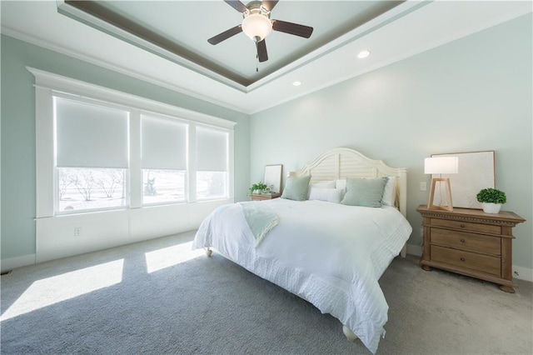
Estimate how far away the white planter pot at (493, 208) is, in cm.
195.6
